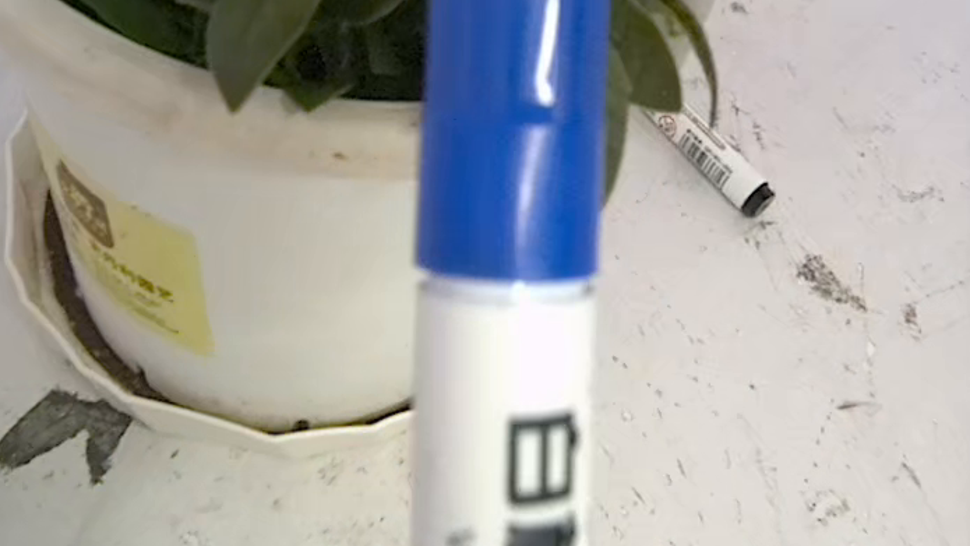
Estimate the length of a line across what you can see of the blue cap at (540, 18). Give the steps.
Real size ≈ 1.2 cm
Edge pixels: (431, 14), (608, 22)
Apparent size = √((608 − 431)² + (22 − 14)²) = 177 px
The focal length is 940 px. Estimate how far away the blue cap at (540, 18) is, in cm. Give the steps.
Depth = focal length × real size ÷ apparent size = 940 × 1.2 ÷ 177 = 6.4 cm
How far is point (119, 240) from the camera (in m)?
0.202
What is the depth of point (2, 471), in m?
0.240
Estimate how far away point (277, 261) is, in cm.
18.9
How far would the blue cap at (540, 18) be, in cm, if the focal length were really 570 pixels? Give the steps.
Depth = focal length × real size ÷ apparent size = 570 × 1.2 ÷ 177 = 3.9 cm
